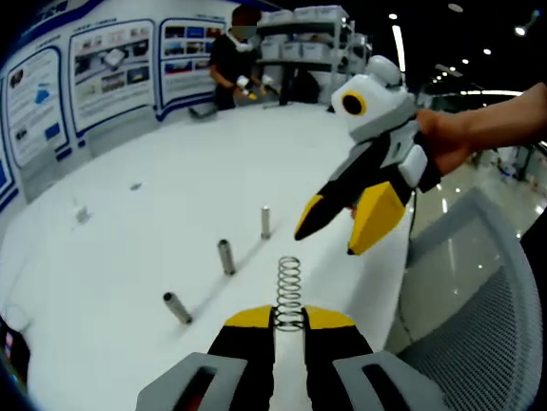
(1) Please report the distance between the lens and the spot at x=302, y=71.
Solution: 2102 millimetres
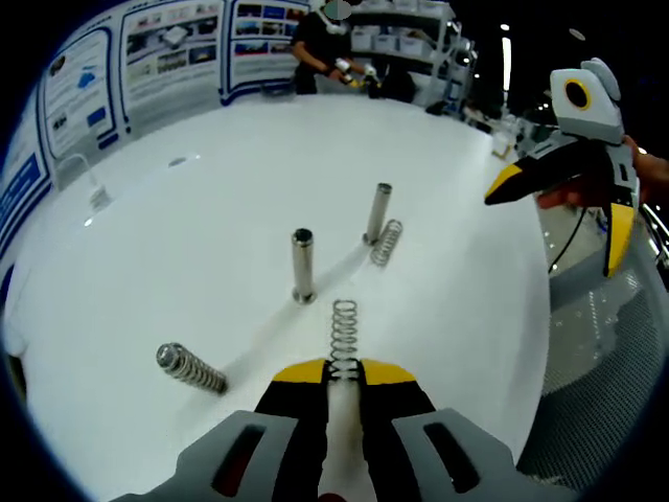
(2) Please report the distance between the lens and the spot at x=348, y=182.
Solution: 276 millimetres
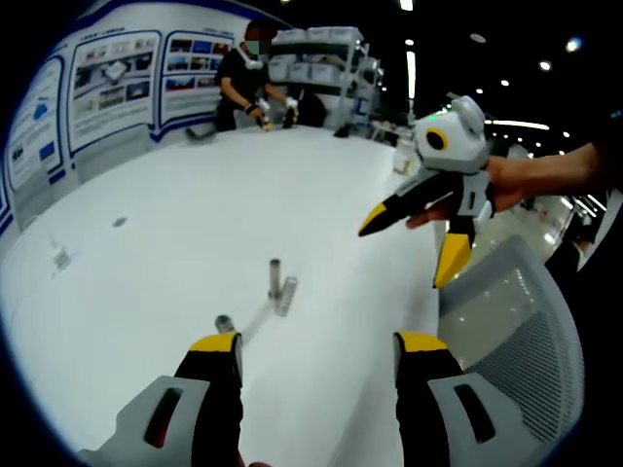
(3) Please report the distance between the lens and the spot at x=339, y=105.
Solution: 1894 millimetres
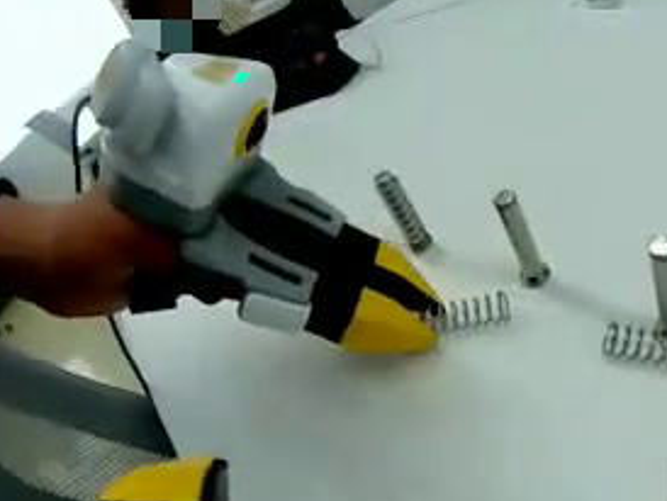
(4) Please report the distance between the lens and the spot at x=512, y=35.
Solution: 520 millimetres
